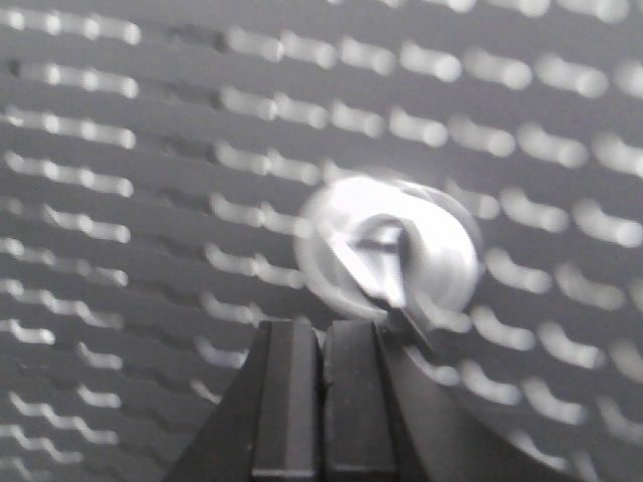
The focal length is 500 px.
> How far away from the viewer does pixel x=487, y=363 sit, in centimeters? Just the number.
15.0
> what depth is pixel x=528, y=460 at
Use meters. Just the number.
0.066
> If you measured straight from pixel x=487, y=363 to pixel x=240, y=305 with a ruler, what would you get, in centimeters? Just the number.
7.9
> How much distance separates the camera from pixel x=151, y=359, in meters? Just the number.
0.184
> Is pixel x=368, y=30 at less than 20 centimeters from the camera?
Yes
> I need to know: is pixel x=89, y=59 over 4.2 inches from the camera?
Yes
